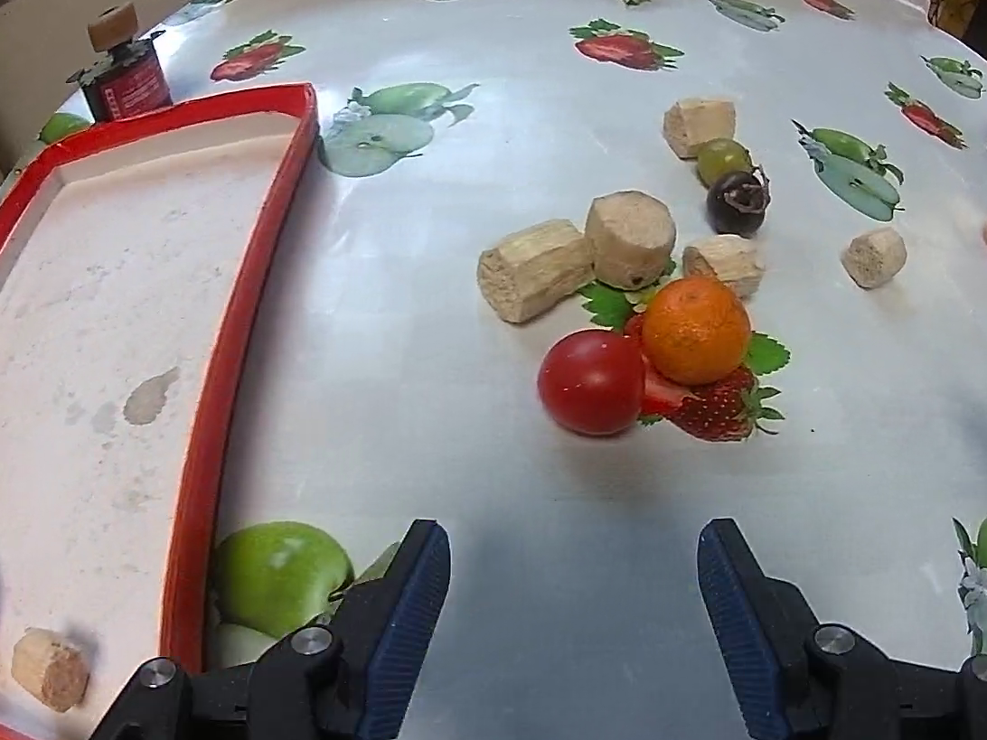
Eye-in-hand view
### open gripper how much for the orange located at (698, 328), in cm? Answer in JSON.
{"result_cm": 3.6}

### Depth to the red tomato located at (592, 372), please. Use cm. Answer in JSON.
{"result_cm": 16.0}

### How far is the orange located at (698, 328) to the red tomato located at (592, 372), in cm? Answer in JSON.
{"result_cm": 3.8}

